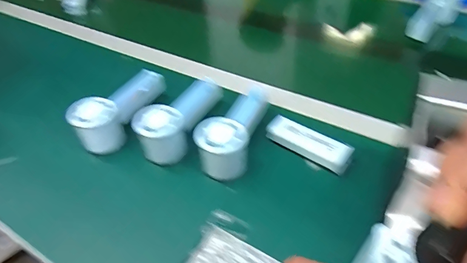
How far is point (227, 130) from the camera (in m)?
0.445
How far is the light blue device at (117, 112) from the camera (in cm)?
52.0
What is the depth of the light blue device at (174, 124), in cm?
49.1
